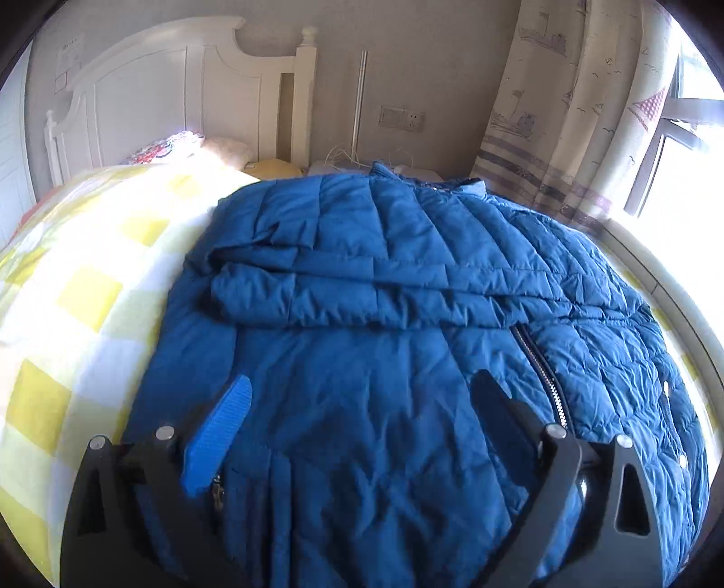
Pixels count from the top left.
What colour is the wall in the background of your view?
Grey
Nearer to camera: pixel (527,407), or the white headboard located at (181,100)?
Pixel (527,407)
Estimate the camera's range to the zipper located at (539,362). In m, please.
0.169 m
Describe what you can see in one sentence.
A partly folded blue quilted jacket lies on a bed with yellow and white checked bedding and a white headboard, beside a curtained window, with my gripper fingers in the foreground.
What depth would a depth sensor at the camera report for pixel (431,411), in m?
0.135 m
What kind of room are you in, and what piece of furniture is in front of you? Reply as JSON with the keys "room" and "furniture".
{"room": "bedroom", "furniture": "bed"}
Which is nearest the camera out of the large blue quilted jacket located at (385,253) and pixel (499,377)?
Pixel (499,377)
